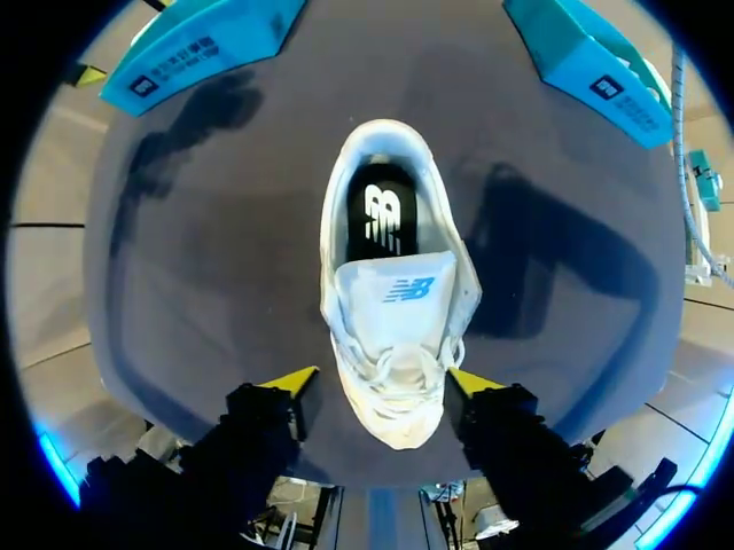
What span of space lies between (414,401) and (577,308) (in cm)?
26.2

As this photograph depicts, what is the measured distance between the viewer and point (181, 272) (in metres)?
0.234

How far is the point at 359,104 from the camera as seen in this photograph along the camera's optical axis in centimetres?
22.2

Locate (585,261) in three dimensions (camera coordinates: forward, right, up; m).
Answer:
(0.245, 0.277, 0.027)

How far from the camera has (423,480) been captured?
270mm

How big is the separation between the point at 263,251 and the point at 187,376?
0.772 ft

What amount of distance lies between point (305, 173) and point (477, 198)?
18.6 cm

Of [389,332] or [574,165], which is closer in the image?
[389,332]

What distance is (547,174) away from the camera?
9.20 inches

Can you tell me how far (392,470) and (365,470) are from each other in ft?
0.128

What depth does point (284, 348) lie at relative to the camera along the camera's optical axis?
246 millimetres

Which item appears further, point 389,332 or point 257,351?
point 257,351

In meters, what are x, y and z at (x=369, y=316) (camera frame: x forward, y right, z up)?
(0.140, -0.008, -0.020)

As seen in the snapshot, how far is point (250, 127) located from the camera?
0.220m

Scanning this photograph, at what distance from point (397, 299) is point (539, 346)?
23.5cm

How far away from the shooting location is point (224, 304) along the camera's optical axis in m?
0.240

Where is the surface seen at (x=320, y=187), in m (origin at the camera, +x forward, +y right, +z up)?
(0.231, -0.065, 0.098)

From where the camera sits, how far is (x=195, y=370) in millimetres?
247

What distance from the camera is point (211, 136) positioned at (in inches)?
8.59

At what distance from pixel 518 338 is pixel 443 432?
0.153 metres
